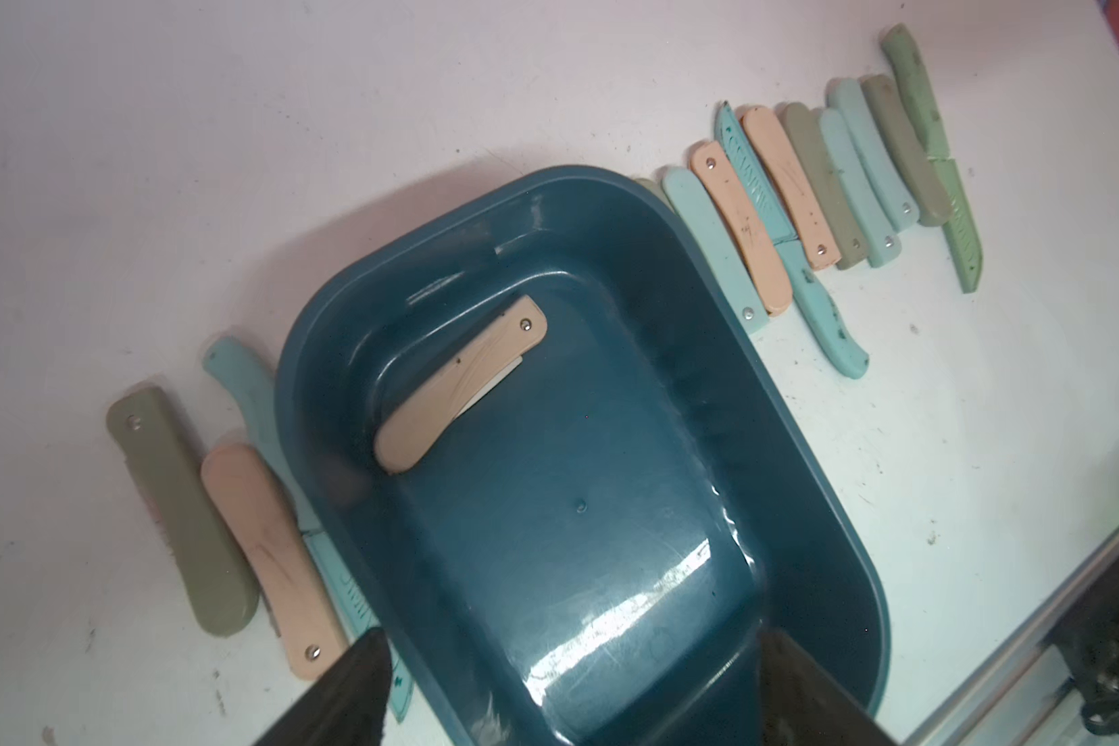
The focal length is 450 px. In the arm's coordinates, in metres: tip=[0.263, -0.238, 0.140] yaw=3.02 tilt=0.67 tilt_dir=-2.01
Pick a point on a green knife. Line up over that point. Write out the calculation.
Green knife: pixel (897, 43)
Where the gripper would land: (504, 558)
Error right in the picture ≈ 0.250 m
Error up in the picture ≈ 0.297 m
Picture right, in the arm's axes = (cos(yaw), sin(yaw)) = (cos(3.02), sin(3.02)) = (-0.993, 0.121)
Picture up, in the arm's axes = (-sin(yaw), cos(yaw)) = (-0.121, -0.993)
Move = error right × picture right + error up × picture up = 0.250 × (-0.993, 0.121) + 0.297 × (-0.121, -0.993) = (-0.284, -0.265) m
Goal = tip + move = (0.263, -0.238) + (-0.284, -0.265) = (-0.021, -0.503) m
Distance to move = √((-0.284)² + (-0.265)²) = 0.388 m
Lined up before the move (within 0.02 m)? 0.388 ≥ 0.02, so no
